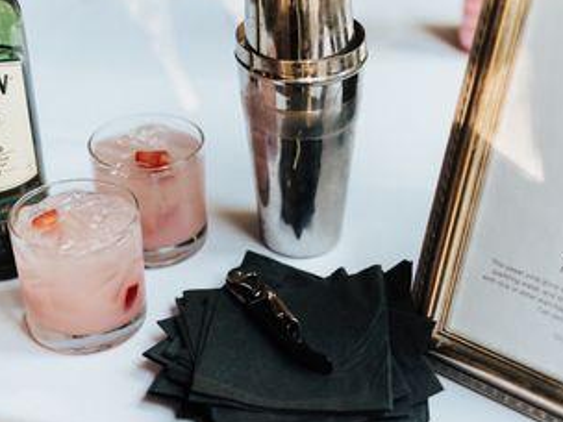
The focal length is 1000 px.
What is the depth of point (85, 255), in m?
0.67
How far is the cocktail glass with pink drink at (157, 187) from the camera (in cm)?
75.6
